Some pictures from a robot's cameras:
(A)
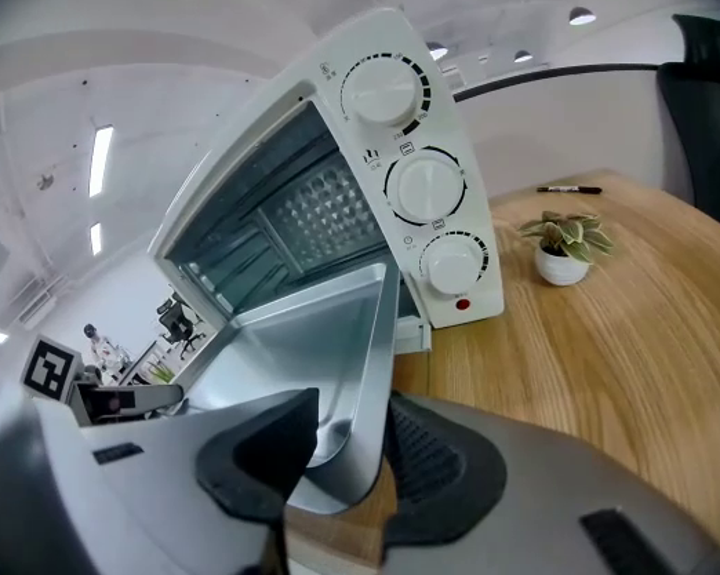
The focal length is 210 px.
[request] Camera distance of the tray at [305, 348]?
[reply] 0.179 m
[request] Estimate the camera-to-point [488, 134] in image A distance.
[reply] 0.348 m
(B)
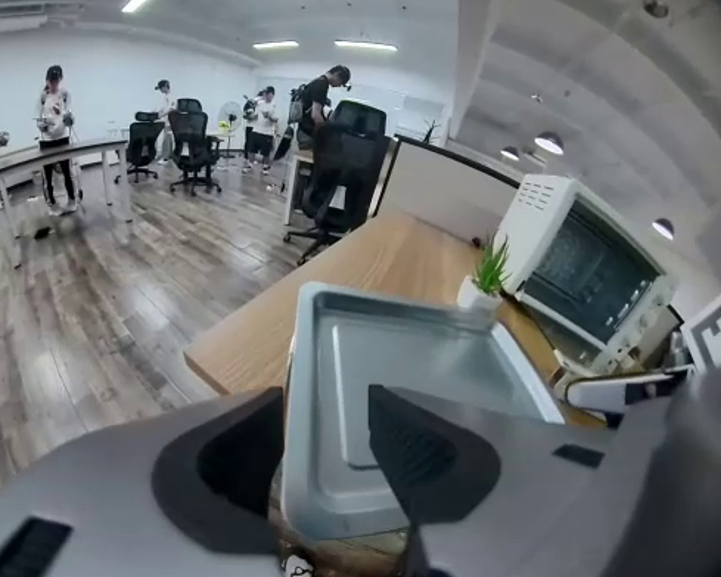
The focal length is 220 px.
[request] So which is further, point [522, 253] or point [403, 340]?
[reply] point [522, 253]
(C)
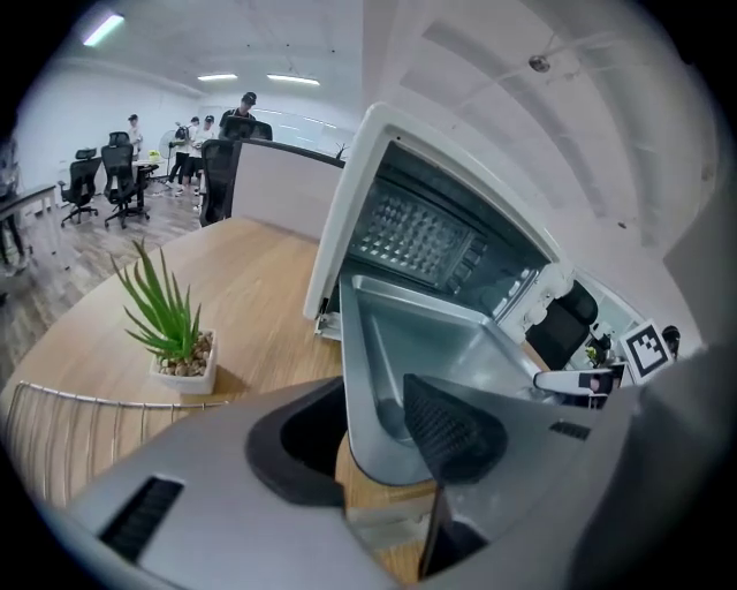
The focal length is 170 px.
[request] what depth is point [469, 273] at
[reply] 0.402 m
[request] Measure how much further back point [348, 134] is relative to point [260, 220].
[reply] 2.859 m
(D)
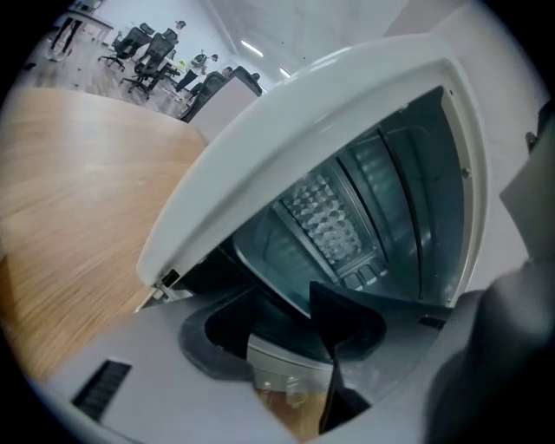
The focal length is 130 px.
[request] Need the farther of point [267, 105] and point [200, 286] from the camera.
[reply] point [200, 286]
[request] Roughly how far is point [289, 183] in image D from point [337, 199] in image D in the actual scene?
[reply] 0.267 m
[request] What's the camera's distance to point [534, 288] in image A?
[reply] 0.196 m
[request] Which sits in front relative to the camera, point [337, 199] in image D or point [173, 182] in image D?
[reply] point [173, 182] in image D
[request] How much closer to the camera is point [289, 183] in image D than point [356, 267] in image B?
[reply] 0.303 m
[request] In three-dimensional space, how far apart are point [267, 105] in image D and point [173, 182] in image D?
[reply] 0.216 m
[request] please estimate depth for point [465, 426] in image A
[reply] 0.066 m
